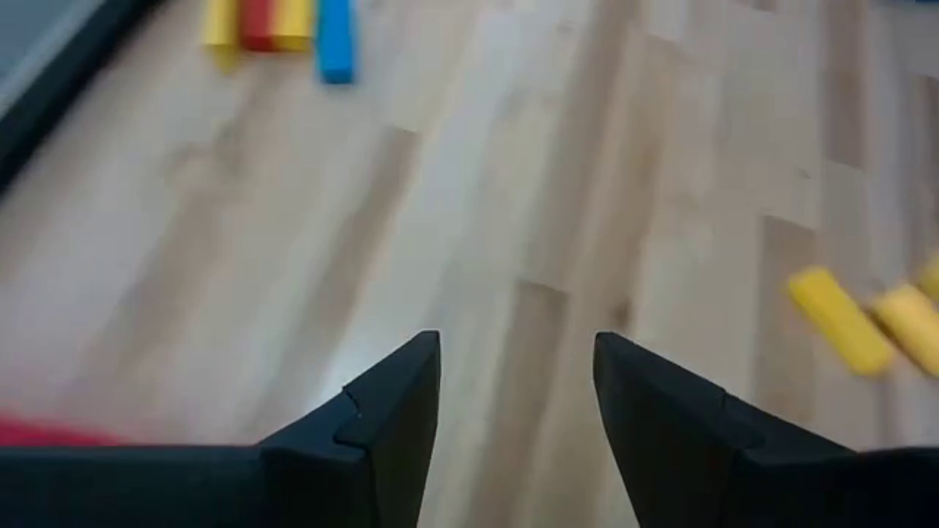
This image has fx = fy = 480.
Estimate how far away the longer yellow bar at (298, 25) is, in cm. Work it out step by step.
True span ≈ 2.8 cm
Edges: (273, 25), (314, 25)
Span in pixels = 314 - 273 = 41 px
Distance from the camera = focal length * true span / span in pixels = 480 * 2.8 / 41 = 32.8 cm
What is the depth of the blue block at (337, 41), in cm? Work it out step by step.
True span ≈ 2.7 cm
Edges: (317, 41), (355, 41)
Span in pixels = 355 - 317 = 38 px
Distance from the camera = focal length * true span / span in pixels = 480 * 2.7 / 38 = 34.1 cm
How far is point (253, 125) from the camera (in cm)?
32.5
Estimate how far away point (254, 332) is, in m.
0.280
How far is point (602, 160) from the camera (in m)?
0.355
